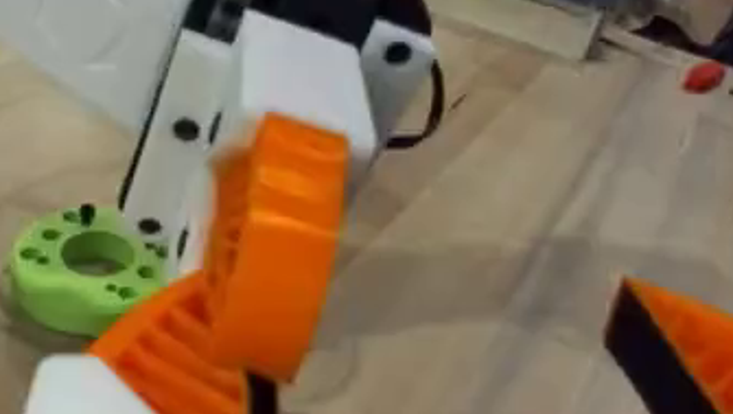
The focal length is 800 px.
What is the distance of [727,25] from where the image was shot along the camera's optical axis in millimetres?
1339

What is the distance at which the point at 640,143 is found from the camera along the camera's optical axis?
2.348 feet

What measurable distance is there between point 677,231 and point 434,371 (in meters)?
0.266

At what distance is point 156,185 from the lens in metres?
0.250

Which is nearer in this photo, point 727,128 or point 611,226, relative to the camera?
point 611,226

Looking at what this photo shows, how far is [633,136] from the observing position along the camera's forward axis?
28.60 inches

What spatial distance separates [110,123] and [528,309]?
1.010 ft

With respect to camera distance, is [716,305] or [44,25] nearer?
[44,25]

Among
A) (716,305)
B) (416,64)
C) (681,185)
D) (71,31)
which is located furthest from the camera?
(681,185)

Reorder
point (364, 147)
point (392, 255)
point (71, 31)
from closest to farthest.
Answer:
1. point (364, 147)
2. point (71, 31)
3. point (392, 255)

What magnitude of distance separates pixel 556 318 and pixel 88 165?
305 millimetres

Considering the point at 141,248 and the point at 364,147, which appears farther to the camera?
the point at 141,248

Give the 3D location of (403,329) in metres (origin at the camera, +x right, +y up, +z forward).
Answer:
(0.020, -0.067, 0.440)

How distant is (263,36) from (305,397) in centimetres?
22.4

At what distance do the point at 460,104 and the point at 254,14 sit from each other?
0.512m

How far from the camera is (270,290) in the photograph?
0.137 m

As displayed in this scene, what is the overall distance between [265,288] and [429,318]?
0.323 metres

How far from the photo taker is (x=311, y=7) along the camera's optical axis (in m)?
0.221

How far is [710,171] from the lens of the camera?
0.699 meters

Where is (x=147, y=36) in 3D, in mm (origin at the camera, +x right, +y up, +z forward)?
(-68, 53, 245)

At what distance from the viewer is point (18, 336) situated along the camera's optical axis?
14.38 inches

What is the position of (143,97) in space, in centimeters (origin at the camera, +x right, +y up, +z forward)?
(-7.3, 3.6, 25.5)

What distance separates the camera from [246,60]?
0.608 feet
